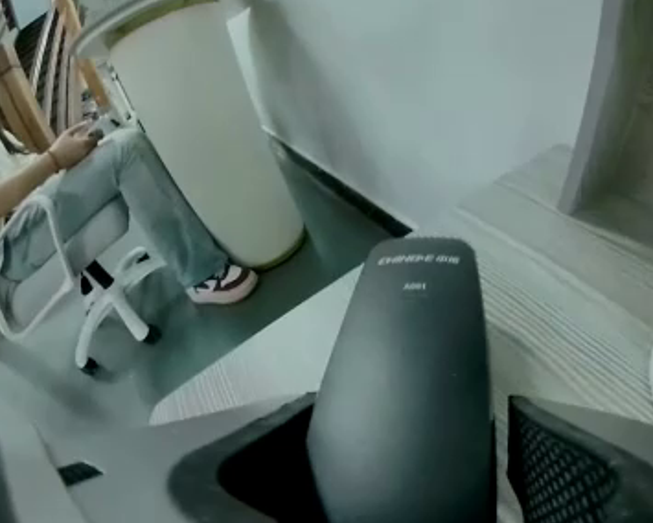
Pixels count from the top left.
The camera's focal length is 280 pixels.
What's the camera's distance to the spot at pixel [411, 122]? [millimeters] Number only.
473
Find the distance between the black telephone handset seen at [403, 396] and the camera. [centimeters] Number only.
7.8
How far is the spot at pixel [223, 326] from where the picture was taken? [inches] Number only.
32.1
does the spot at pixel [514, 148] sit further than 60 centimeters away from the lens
no
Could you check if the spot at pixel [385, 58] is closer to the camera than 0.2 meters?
no
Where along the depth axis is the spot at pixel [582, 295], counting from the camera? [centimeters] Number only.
11.3
